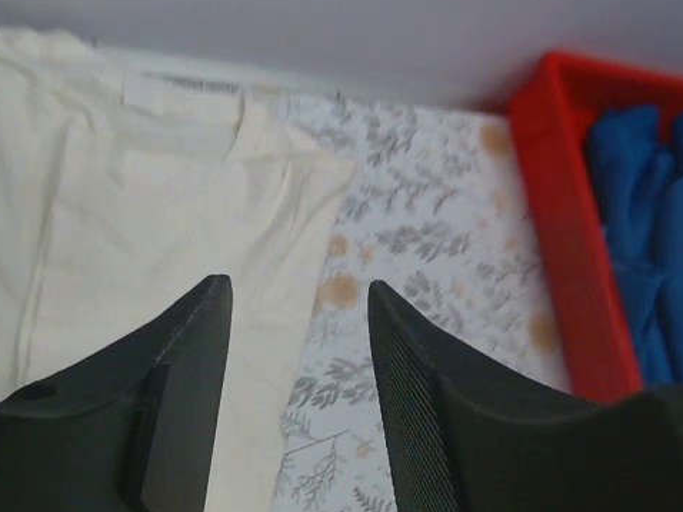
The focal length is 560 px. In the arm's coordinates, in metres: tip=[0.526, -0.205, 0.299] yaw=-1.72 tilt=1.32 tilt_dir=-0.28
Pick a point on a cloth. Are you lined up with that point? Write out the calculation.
Cloth: pixel (100, 186)
Going straight down, the gripper lands at: (119, 394)
Offset right in the image ≈ -0.032 m
Offset up in the image ≈ 0.140 m
Image right, in the arm's axes = (cos(yaw), sin(yaw)) = (cos(-1.72), sin(-1.72)) = (-0.149, -0.989)
Image up, in the arm's axes = (-sin(yaw), cos(yaw)) = (0.989, -0.149)
Move = offset right * image right + offset up * image up = -0.032 * (-0.149, -0.989) + 0.140 * (0.989, -0.149) = (0.143, 0.011) m
New position = tip + move = (0.526, -0.205) + (0.143, 0.011) = (0.669, -0.194) m
Distance to move = sqrt(0.143^2 + 0.011^2) = 0.143 m
Lined up (within 0.02 m)? 0.143 >= 0.02, so no
